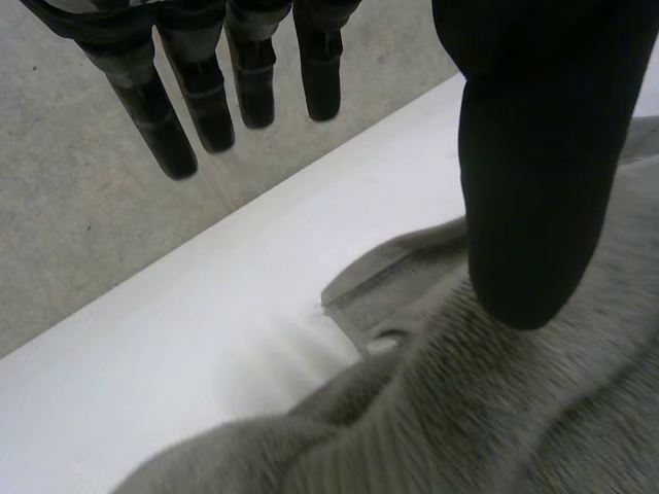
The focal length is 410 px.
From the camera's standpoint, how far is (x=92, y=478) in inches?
11.49

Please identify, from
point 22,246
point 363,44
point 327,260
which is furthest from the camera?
point 363,44

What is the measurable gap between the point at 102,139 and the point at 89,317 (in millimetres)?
267

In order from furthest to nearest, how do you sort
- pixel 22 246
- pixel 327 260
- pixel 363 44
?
1. pixel 363 44
2. pixel 22 246
3. pixel 327 260

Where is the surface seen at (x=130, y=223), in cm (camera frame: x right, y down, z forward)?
(-32.3, -4.3, 64.9)

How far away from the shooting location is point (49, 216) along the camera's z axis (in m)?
0.59

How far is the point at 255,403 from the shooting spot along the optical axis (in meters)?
0.28

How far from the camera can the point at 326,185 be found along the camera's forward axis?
24.15 inches

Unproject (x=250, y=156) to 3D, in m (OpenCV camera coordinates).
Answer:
(-0.143, -0.168, 0.723)

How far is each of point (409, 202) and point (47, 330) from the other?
0.58m

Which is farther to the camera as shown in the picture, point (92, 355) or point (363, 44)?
point (363, 44)

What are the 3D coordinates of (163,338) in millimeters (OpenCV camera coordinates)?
(-176, 92, 424)

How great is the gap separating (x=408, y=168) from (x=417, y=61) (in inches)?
17.54

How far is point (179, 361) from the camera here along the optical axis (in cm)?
37.1

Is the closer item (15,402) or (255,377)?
(255,377)

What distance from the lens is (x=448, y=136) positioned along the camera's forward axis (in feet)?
1.91

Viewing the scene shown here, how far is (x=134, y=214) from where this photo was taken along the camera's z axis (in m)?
0.65

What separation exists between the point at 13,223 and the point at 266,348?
48.3cm

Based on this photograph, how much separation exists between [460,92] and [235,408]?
0.73 metres

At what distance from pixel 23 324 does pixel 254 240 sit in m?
0.39

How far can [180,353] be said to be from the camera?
382 mm

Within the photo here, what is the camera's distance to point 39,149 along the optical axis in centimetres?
57.1

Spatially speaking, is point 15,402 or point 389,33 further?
point 389,33
